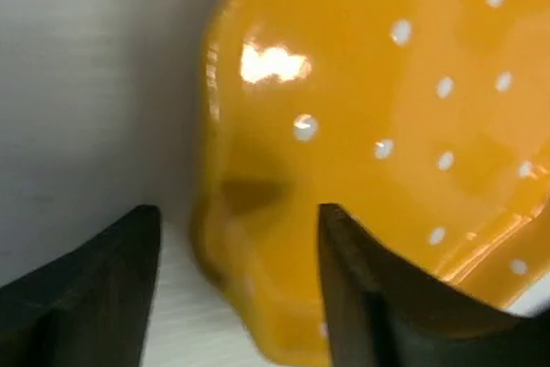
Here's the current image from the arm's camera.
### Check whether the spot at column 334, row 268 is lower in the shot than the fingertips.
Yes.

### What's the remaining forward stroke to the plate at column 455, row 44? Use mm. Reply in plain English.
50 millimeters along the approach axis.

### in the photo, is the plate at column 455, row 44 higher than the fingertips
Yes.

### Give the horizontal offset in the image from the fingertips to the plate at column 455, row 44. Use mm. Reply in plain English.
66 millimeters right or so.

